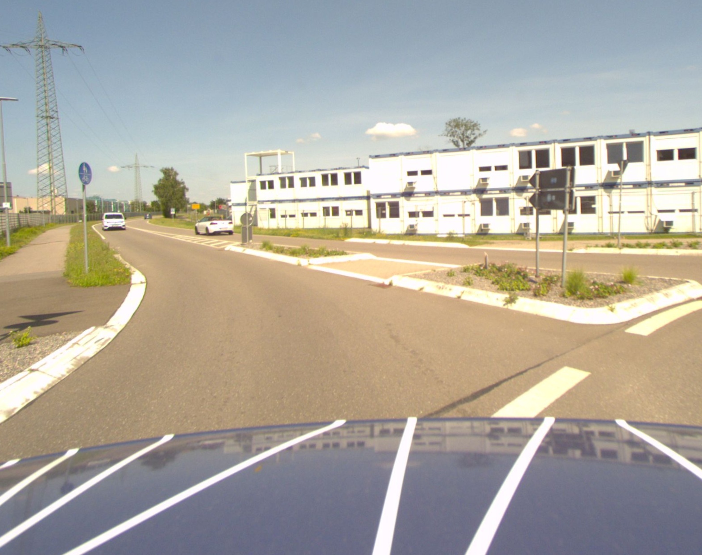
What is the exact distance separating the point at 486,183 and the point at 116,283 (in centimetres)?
1964

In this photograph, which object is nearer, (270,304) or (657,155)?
(270,304)

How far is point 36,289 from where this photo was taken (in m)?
11.1

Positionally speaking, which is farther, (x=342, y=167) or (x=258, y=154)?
(x=258, y=154)

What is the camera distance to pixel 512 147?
22.5 m

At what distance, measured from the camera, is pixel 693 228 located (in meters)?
18.7

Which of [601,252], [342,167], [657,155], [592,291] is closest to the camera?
[592,291]

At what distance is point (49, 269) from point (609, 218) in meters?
25.1

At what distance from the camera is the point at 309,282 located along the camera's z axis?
10.0 m

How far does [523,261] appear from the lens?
11.8m

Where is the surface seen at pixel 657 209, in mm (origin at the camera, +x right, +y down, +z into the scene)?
(16498, -3526, 19405)

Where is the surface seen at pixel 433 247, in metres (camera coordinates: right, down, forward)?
(3.57, -1.27, 17.00)

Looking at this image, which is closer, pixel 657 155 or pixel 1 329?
pixel 1 329

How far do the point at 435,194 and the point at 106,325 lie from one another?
21495 millimetres

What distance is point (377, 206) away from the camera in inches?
1128

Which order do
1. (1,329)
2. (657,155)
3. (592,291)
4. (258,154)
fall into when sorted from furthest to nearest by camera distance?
(258,154) > (657,155) > (1,329) > (592,291)

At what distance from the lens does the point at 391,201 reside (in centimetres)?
2730

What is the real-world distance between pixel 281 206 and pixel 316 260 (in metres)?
28.8

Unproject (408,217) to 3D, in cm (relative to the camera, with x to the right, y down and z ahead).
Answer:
(394, -404, 2697)

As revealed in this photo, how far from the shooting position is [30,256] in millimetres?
20944

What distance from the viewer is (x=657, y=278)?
26.6 ft

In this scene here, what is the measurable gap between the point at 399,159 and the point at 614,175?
520 inches

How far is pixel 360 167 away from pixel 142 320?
30.3 meters
